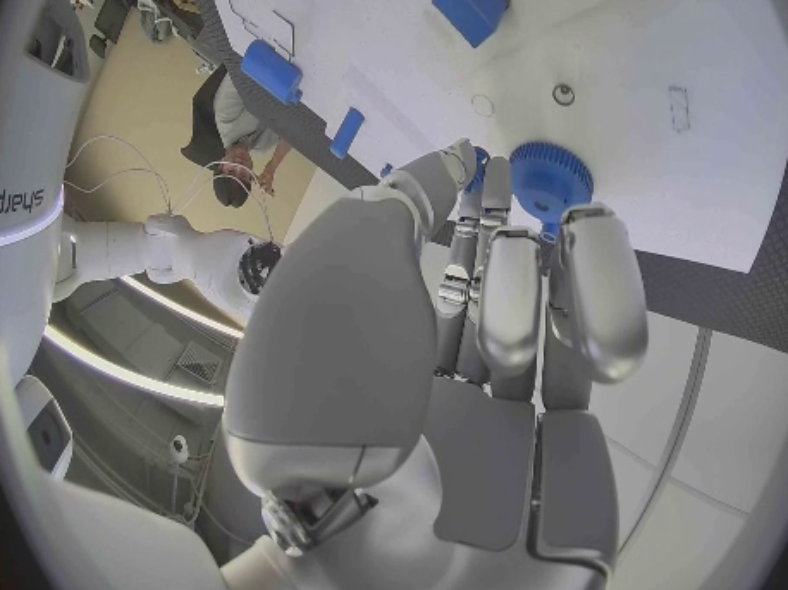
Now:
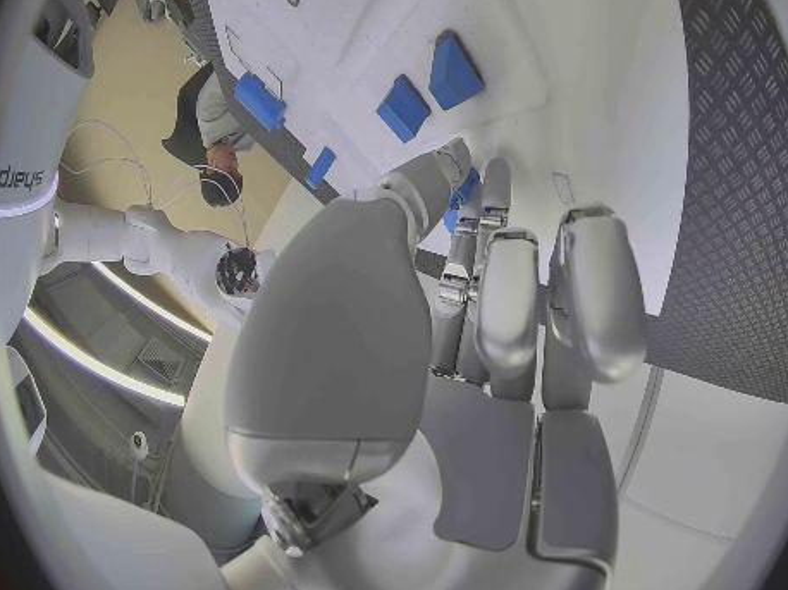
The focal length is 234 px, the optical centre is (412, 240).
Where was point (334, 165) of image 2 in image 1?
[362, 131]
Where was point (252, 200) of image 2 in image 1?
[277, 197]
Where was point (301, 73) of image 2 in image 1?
[317, 11]
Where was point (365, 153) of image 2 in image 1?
[402, 105]
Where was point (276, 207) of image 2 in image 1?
[302, 201]
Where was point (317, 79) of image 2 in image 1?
[338, 13]
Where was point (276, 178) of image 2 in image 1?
[300, 173]
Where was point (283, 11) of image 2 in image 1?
out of view
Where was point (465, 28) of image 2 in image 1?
out of view
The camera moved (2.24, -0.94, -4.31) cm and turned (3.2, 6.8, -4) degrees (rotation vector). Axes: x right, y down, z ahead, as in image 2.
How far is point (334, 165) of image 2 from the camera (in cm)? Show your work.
Same point in image 1: (362, 131)
Lens distortion: too large to triangulate
Depth: about 26.8 cm
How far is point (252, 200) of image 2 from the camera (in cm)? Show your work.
Same point in image 1: (277, 197)
Lens distortion: too large to triangulate
Depth: about 138.9 cm
